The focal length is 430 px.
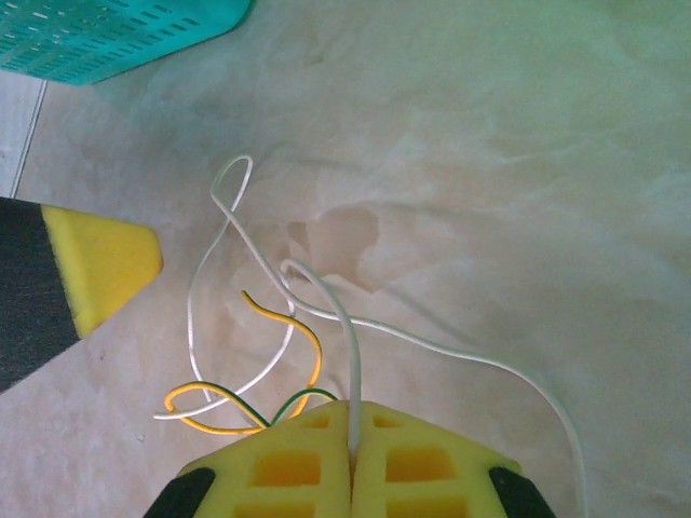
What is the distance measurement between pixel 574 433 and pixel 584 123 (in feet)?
0.24

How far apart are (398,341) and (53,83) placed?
39.4 centimetres

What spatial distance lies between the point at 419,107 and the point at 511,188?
42 mm

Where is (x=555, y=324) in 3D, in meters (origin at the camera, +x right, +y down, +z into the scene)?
(0.049, 0.014, 0.099)

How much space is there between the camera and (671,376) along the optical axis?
0.278 feet

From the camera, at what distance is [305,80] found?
16.7 centimetres

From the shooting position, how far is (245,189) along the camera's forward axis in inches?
6.94

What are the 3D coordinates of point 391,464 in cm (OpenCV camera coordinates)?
(0.8, 3.4, 7.1)

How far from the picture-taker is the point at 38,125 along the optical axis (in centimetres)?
35.9

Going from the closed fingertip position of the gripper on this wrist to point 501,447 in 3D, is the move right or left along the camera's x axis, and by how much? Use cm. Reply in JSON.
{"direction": "right", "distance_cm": 3.7}

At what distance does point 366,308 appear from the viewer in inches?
5.14

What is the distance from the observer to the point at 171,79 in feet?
0.77

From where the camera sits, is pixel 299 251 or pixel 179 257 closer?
pixel 299 251

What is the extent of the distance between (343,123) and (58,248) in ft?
0.32

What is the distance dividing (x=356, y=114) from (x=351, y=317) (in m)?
0.07

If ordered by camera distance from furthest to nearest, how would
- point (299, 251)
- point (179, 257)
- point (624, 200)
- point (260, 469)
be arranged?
point (179, 257)
point (299, 251)
point (624, 200)
point (260, 469)

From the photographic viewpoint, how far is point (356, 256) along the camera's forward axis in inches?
5.37

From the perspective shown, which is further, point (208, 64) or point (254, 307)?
point (208, 64)

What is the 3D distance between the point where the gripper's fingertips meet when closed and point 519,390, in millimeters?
42

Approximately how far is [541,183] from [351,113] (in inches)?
2.82

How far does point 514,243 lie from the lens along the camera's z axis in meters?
0.11

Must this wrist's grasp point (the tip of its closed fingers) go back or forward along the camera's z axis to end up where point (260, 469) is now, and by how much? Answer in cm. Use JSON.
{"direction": "back", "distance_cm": 2.5}

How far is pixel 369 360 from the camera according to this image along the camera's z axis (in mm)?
126

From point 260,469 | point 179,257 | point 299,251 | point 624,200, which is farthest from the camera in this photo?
point 179,257

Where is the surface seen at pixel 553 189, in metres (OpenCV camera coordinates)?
(0.051, -0.018, 0.105)

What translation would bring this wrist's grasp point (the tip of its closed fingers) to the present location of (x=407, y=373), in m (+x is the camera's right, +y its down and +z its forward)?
(0.017, -0.005, 0.025)

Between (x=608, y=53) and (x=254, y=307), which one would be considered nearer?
(x=608, y=53)
